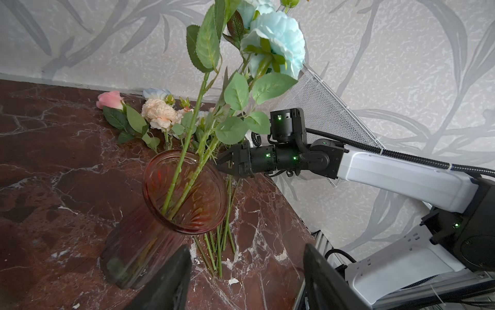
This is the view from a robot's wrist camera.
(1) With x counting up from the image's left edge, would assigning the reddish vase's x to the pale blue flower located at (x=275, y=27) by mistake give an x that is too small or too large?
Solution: Too small.
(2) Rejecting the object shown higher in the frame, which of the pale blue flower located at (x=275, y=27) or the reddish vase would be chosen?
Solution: The reddish vase.
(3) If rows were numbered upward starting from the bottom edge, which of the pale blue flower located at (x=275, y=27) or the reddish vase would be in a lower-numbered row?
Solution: The reddish vase.
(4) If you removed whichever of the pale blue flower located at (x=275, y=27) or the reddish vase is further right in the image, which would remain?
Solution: The reddish vase.
